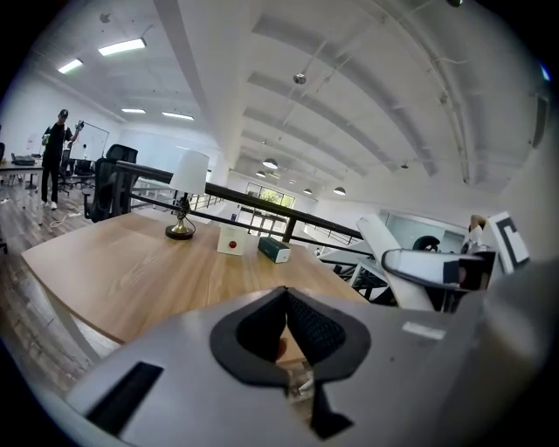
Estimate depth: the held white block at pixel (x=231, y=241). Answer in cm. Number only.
54.2
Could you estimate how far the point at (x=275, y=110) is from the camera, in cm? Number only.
324.8
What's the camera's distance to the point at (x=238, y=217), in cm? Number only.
609.6
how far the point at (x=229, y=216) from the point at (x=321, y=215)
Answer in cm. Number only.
466.4
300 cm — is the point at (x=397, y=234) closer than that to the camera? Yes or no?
No.
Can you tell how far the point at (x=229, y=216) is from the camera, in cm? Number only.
599.2
